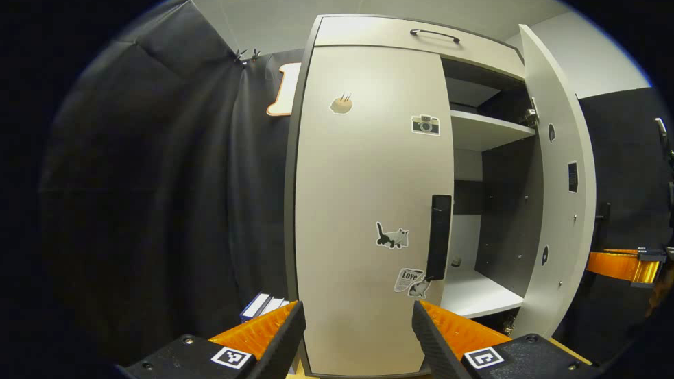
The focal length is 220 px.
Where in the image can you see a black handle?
(439, 236)

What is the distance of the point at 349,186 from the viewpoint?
33.0 centimetres

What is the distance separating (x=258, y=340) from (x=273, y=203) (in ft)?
2.392

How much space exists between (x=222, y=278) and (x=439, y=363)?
83.1cm

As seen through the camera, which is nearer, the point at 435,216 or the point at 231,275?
the point at 435,216

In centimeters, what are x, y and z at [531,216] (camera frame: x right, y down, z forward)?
(43.5, 5.7, 34.8)

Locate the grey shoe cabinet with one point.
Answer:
(367, 30)

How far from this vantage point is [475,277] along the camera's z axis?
20.30 inches

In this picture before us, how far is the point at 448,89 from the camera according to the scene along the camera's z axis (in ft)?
1.625

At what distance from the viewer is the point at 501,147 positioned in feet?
1.559

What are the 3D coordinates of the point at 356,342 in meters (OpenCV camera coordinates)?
(0.028, 0.330, 0.323)

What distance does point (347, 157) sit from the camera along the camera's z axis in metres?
0.332

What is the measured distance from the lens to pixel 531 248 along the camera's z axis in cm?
33.1

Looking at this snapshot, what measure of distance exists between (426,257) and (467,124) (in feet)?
1.057

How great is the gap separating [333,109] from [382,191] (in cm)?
17.0

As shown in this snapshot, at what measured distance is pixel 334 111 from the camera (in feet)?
1.107

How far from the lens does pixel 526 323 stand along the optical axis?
0.831 ft

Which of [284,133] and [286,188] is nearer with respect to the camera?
[286,188]
